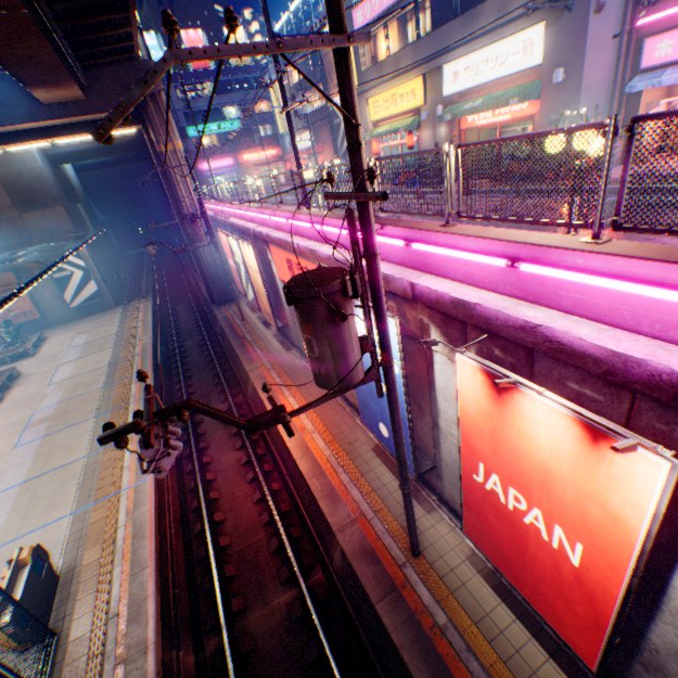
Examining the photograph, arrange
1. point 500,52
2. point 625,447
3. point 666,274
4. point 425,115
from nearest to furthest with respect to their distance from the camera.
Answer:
point 625,447
point 666,274
point 500,52
point 425,115

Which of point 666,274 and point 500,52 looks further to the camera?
point 500,52

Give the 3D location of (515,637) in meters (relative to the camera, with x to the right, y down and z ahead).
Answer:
(3.36, 5.66, 6.53)

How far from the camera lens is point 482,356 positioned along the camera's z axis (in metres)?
5.61

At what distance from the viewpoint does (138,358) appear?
2138cm

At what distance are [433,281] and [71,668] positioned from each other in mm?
11122

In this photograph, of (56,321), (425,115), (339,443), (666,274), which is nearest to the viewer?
(666,274)

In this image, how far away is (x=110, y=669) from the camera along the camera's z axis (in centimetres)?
735

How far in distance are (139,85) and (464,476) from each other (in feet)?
22.9

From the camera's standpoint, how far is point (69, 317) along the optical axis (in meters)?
31.4

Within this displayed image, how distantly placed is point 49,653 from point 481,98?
23494 mm

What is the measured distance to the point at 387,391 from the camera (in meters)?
5.94

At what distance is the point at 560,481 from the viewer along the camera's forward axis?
167 inches

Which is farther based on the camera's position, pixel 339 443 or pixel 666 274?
pixel 339 443

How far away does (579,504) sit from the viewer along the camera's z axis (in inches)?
161

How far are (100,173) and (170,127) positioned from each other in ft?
192

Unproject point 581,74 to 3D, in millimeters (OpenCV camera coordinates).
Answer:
(8513, -9254, 12126)

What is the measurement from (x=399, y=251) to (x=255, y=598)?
9594mm

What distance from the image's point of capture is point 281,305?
17911 millimetres

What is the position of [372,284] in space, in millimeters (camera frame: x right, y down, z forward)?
(492, -784, 5039)

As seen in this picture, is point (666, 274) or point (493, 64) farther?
point (493, 64)

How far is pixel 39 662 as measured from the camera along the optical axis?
7.74 meters

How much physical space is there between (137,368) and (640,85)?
25945 millimetres
